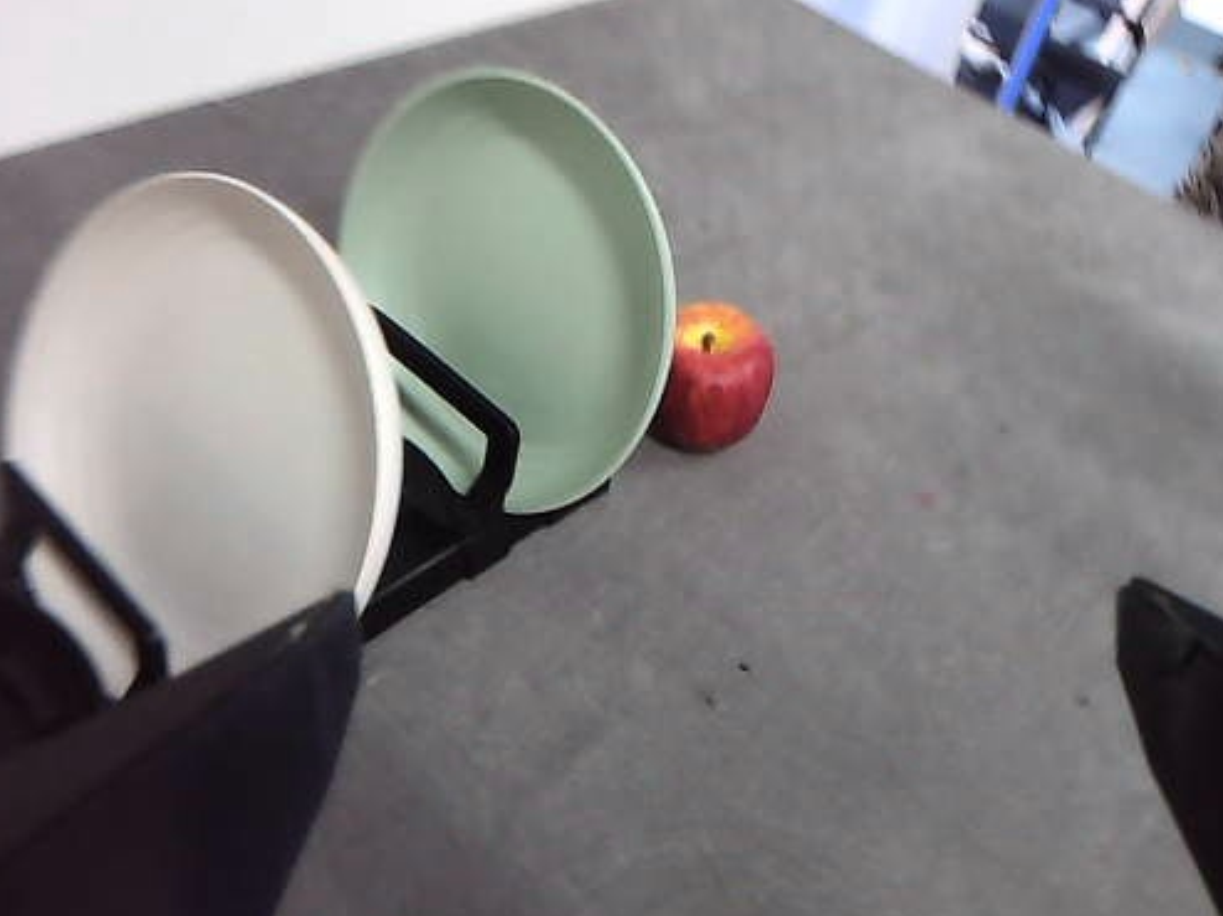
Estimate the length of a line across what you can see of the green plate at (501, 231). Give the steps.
Actual size: about 19.4 cm
Edge pixels: (412, 96), (639, 439)
Apparent size = sqrt((639 - 412)^2 + (439 - 96)^2) = 411 px
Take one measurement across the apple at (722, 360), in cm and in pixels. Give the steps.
Actual size: about 7.8 cm
Edge pixels: (702, 451), (734, 308)
Apparent size = sqrt((734 - 702)^2 + (451 - 308)^2) = 147 px
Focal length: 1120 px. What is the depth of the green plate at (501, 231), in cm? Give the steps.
Depth = focal length * actual size / apparent size = 1120 * 19.4 / 411 = 52.9 cm
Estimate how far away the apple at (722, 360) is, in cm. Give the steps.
Depth = focal length * actual size / apparent size = 1120 * 7.8 / 147 = 59.4 cm
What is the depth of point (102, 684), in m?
0.426
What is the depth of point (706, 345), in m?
0.583
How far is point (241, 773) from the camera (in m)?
0.103
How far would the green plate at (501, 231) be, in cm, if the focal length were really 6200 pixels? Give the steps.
Depth = focal length * actual size / apparent size = 6200 * 19.4 / 411 = 292.7 cm
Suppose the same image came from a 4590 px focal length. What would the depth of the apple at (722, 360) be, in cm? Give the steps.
Depth = focal length * actual size / apparent size = 4590 * 7.8 / 147 = 243.6 cm
